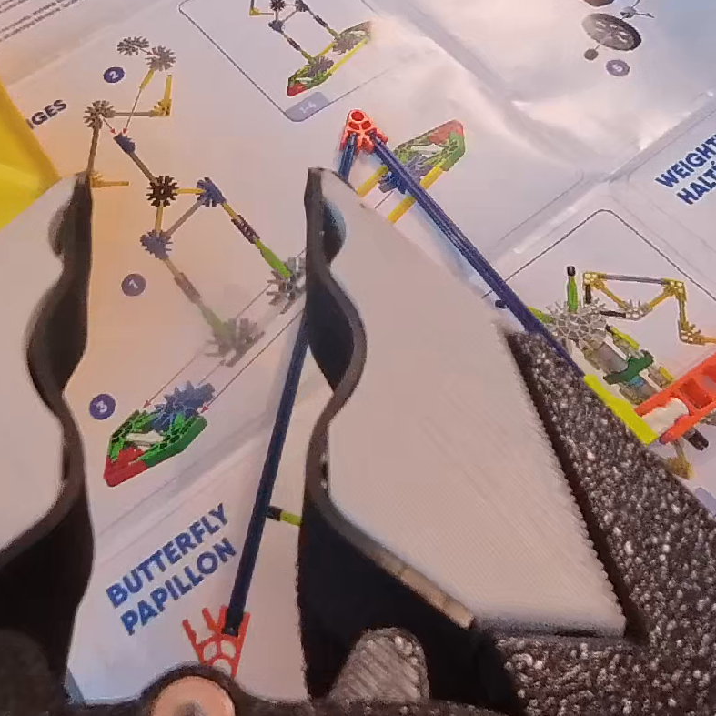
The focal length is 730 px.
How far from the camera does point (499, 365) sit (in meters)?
0.097

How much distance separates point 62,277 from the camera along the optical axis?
3.83 inches

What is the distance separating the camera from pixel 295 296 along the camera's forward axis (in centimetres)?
20.1

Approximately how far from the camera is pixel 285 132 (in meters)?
0.219

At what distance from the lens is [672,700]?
0.068 meters

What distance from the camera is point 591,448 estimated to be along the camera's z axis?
3.46 inches

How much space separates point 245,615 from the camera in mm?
172
